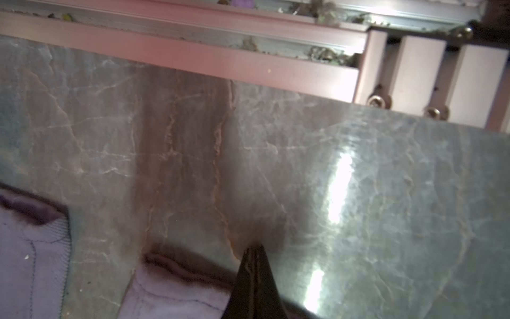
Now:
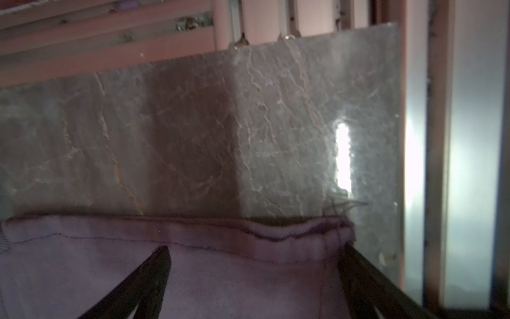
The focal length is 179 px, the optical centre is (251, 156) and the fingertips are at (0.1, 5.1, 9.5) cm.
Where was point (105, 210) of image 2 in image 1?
[186, 227]
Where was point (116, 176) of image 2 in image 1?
[213, 195]
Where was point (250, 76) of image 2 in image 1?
[407, 146]
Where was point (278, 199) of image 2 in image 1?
[389, 277]
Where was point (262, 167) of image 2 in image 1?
[385, 240]
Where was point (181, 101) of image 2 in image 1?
[319, 145]
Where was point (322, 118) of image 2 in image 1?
[468, 214]
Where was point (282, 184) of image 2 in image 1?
[400, 264]
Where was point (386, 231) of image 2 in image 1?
out of view
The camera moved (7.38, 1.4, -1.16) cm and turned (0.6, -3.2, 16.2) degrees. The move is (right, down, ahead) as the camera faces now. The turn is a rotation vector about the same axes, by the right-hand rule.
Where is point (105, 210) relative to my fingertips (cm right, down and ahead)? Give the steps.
Same point in image 1: (186, 227)
Lens distortion: small
With the camera's turn undone = (186, 227) rotated by (-0.6, 3.2, -16.2) degrees = (219, 242)
Parallax in x = 219 − 105 = 114 px
Pixels from centre = 219 − 251 = -32 px
Depth = (focal length × move right − pixels from centre × move ahead) ÷ parallax = (179 × 7.38 − (-32) × (-1.16)) ÷ 114 = (1321.02 − 37.12) ÷ 114 = 1283.9 ÷ 114 = 11.3 cm
Right of the camera ≈ -9.3 cm
Down from the camera ≈ 3.1 cm
From the fingertips = (right, down, depth) − fingertips = (-9.3, 3.1, 11.3) − (0.1, 5.1, 9.5) = (-9.4, -2.0, 1.8) cm
Would the fingertips close on that exact spot? no
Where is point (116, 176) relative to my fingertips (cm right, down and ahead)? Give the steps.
Same point in image 1: (213, 195)
Lens distortion: small
With the camera's turn undone = (213, 195) rotated by (-0.6, 3.2, -16.2) degrees = (236, 204)
Parallax in x = 236 − 116 = 120 px
Pixels from centre = 236 − 251 = -15 px
Depth = (focal length × move right − pixels from centre × move ahead) ÷ parallax = (179 × 7.38 − (-15) × (-1.16)) ÷ 120 = (1321.02 − 17.4) ÷ 120 = 1303.62 ÷ 120 = 10.9 cm
Right of the camera = (x − centre x) × depth ÷ focal length = (116 − 251) × 10.9 ÷ 179 = -8.2 cm
Down from the camera = (y − centre y) × depth ÷ focal length = (176 − 156) × 10.9 ÷ 179 = 1.2 cm
From the fingertips = (right, down, depth) − fingertips = (-8.2, 1.2, 10.9) − (0.1, 5.1, 9.5) = (-8.3, -3.9, 1.4) cm
Would the fingertips close on that exact spot? no
